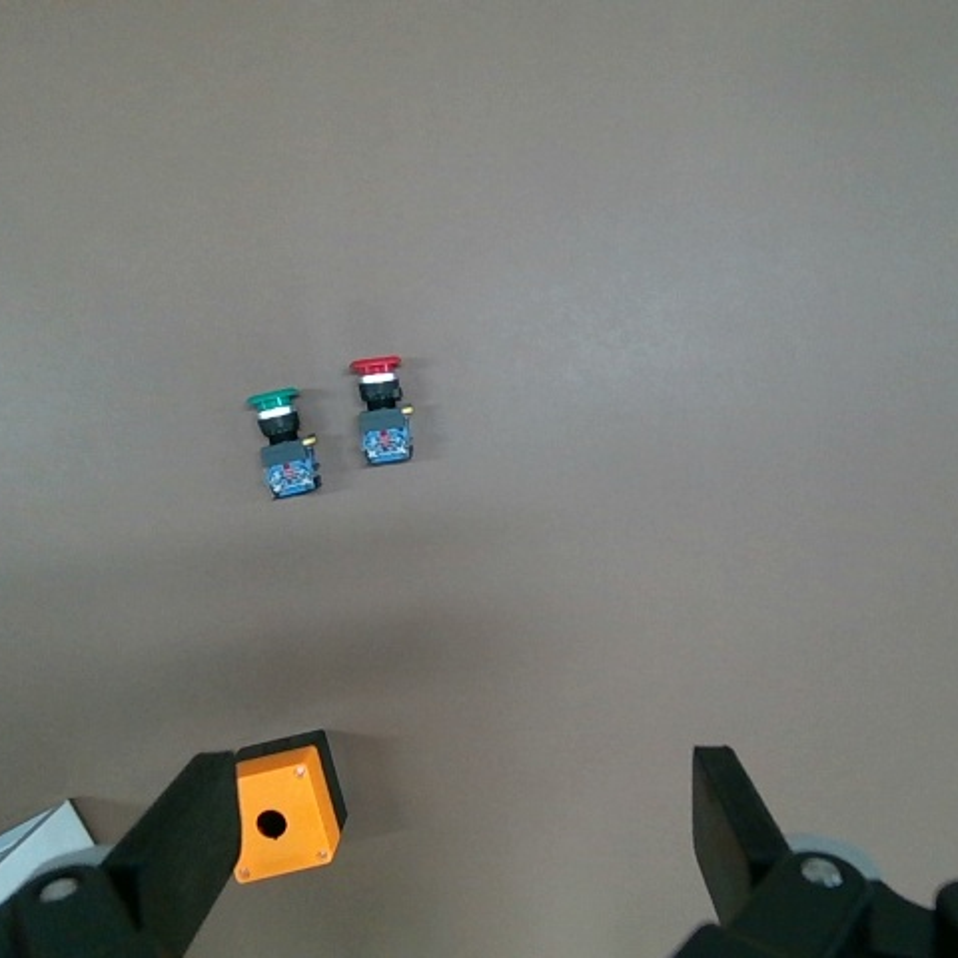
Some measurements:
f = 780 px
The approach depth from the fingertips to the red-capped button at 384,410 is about 16.5 inches.
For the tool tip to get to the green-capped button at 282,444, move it 6.3 inches to the left, 1.6 inches up and 16.3 inches forward.
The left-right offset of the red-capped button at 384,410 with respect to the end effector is 3.3 inches to the left.
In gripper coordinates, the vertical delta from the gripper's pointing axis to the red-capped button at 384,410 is 2.6 inches up.
